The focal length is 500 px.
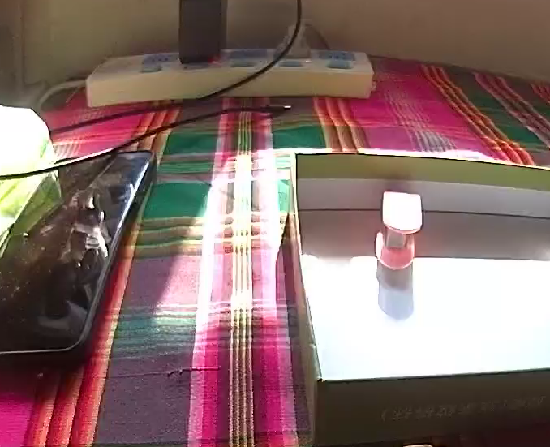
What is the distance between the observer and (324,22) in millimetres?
531

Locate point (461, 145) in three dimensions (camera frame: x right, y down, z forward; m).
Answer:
(0.134, -0.063, 0.355)

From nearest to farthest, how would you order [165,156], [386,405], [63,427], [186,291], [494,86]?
[386,405], [63,427], [186,291], [165,156], [494,86]

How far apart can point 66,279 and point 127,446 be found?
9.0 centimetres

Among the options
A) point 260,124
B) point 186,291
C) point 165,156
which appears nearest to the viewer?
point 186,291

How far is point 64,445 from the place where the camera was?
6.27 inches

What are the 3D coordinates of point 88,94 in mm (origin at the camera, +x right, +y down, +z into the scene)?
(-173, -124, 428)

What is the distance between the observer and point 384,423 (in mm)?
149

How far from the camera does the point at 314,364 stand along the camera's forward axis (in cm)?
14.1

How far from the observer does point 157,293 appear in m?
0.224

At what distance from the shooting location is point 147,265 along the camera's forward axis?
0.240 m

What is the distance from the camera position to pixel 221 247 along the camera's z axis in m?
0.248

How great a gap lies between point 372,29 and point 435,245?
373mm

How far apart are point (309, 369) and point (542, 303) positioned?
131mm

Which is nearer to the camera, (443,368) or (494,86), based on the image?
(443,368)

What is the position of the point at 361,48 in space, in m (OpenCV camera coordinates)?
(0.085, -0.204, 0.546)

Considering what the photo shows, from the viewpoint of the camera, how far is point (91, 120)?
403mm

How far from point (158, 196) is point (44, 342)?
121 mm

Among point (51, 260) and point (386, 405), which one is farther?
point (51, 260)

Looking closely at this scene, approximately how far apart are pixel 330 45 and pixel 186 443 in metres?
0.481

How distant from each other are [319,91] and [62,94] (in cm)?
25.9

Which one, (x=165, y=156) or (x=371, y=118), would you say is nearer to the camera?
(x=165, y=156)

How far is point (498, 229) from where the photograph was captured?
26.1 centimetres
